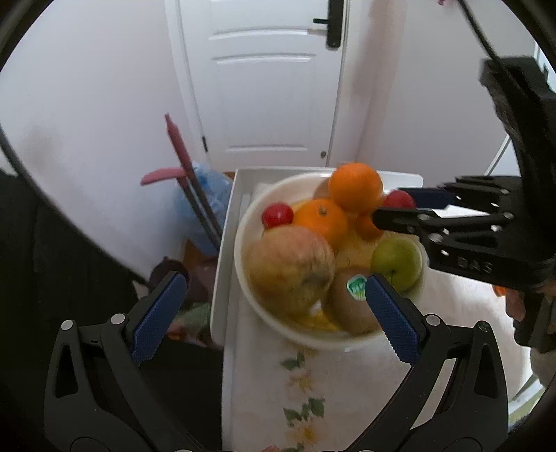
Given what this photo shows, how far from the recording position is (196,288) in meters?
0.78

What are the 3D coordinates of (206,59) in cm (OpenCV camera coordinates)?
(-33.2, -72.1, 77.7)

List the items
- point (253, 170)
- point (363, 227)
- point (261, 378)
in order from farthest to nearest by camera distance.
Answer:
1. point (253, 170)
2. point (363, 227)
3. point (261, 378)

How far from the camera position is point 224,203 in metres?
0.77

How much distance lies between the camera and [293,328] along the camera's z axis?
154 mm

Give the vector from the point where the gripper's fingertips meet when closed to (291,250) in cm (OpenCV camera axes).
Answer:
(0.9, -1.0, 0.9)

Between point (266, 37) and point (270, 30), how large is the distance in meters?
0.04

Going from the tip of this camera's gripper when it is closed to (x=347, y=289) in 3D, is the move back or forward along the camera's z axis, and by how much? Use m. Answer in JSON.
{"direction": "forward", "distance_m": 0.029}

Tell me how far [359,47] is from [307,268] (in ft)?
3.44

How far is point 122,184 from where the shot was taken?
55.7 cm

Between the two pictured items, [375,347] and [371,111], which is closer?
[375,347]

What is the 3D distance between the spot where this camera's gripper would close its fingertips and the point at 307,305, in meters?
0.05

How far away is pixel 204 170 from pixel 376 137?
0.83 meters

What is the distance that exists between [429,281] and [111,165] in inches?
30.43

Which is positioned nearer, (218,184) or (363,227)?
(363,227)

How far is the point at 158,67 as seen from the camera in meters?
0.64

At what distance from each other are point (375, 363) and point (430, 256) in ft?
0.44

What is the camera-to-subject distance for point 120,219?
549 mm

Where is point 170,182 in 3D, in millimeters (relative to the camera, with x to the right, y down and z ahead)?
(-496, -144, 898)

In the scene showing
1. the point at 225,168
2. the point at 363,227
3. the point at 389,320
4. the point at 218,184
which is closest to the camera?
the point at 389,320

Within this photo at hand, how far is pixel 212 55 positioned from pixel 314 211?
0.98 m

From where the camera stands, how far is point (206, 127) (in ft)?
3.56

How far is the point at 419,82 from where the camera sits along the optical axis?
0.52 metres

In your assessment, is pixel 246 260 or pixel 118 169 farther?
pixel 118 169

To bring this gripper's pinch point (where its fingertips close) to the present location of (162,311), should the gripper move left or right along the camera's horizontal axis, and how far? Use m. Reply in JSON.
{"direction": "left", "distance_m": 0.051}

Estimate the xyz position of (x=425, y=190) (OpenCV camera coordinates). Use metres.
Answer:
(0.125, -0.019, 0.148)

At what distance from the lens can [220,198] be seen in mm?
764
